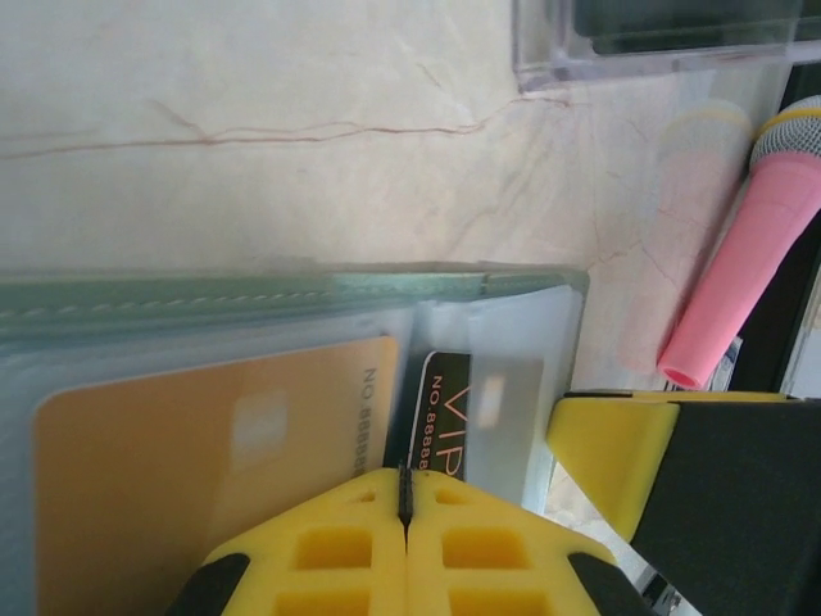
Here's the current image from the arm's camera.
Reaching the tan-orange card seen at (191, 449) means the fingers travel 3.0 centimetres left, 2.5 centimetres up and 1.5 centimetres back.
Reaching the sage-green card holder seen at (255, 289) means the fingers travel 2.3 centimetres left, 4.2 centimetres up and 0.0 centimetres forward.
Reaching the black VIP card seen at (441, 412) means the fingers travel 0.7 centimetres right, 1.0 centimetres up and 1.3 centimetres forward.
Taken left-right from the claw, the pink stick seen at (757, 276) is located 17.1 centimetres right.
Along where the gripper points, the separation between its tips and the pink stick seen at (757, 276) is 15.6 centimetres.
